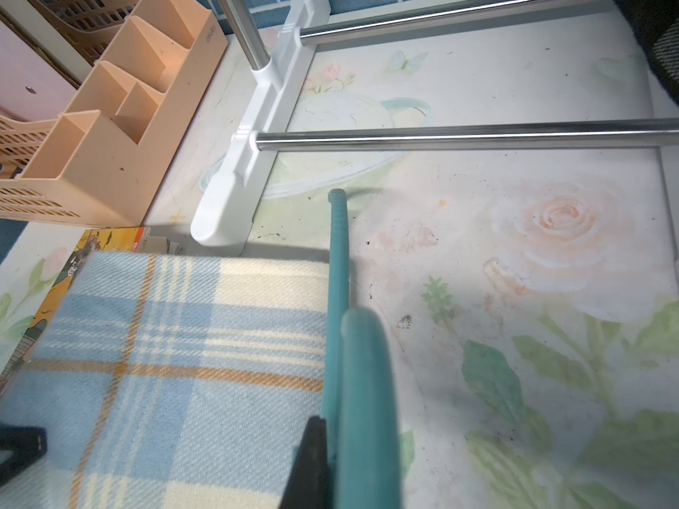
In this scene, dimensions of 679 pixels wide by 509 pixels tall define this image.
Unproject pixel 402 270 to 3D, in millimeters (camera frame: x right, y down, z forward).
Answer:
(52, 13, 243)

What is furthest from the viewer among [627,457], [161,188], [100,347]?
[161,188]

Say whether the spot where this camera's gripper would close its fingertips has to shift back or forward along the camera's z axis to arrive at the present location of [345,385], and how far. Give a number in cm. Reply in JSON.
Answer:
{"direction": "back", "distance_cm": 3.0}

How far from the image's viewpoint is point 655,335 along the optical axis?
0.187 meters

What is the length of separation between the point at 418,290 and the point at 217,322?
0.522 feet

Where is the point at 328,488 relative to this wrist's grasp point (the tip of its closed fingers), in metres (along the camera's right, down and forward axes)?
(0.001, -0.001, -0.025)

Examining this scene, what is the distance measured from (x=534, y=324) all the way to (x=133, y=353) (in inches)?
11.81

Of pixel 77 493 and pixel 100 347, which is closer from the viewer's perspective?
pixel 77 493

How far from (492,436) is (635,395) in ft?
0.280

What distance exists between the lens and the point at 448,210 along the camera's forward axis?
257mm

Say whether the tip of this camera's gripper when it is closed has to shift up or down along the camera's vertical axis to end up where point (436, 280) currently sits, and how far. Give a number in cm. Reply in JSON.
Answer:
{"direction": "up", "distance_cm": 3.4}

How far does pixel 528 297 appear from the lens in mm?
213

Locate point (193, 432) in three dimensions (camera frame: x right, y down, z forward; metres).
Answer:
(-0.097, 0.110, 0.182)

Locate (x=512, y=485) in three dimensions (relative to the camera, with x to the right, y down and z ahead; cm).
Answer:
(10.3, 12.8, 17.1)

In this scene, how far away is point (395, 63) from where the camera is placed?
0.353 metres

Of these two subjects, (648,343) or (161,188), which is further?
(161,188)

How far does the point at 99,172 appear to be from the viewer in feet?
0.947

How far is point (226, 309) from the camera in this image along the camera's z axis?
21.7cm

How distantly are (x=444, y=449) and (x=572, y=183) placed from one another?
0.706ft

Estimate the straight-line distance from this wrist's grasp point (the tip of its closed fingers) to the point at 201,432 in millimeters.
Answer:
137

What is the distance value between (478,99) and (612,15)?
0.483ft

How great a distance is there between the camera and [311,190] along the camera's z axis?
0.303m

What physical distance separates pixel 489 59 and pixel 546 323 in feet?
0.873

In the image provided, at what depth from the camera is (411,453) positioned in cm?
18.8

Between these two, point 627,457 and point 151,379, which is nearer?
point 627,457

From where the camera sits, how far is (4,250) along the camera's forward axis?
1.445 feet

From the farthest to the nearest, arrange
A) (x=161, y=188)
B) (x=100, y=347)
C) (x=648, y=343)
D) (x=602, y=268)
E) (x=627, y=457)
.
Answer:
(x=161, y=188)
(x=100, y=347)
(x=602, y=268)
(x=648, y=343)
(x=627, y=457)
